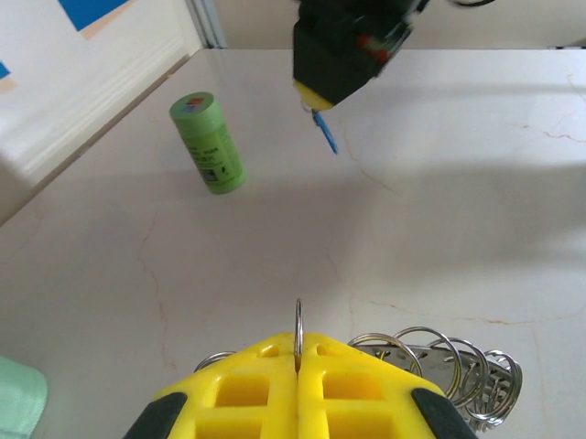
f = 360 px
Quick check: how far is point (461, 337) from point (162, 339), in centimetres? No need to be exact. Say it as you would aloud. twenty-five centimetres
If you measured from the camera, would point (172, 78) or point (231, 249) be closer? point (231, 249)
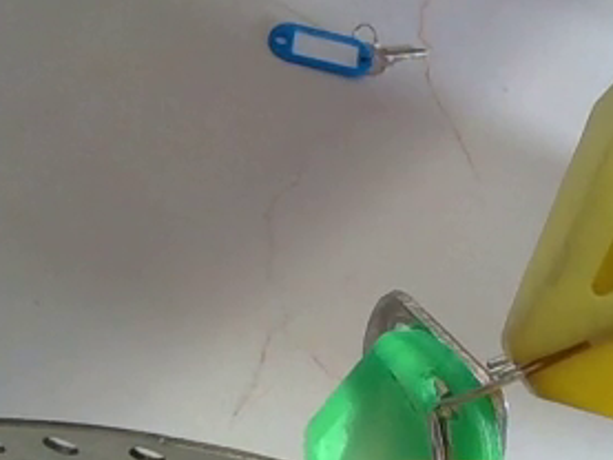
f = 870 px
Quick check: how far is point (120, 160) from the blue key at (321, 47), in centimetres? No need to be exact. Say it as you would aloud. eleven centimetres
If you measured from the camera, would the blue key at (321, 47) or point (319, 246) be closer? point (319, 246)
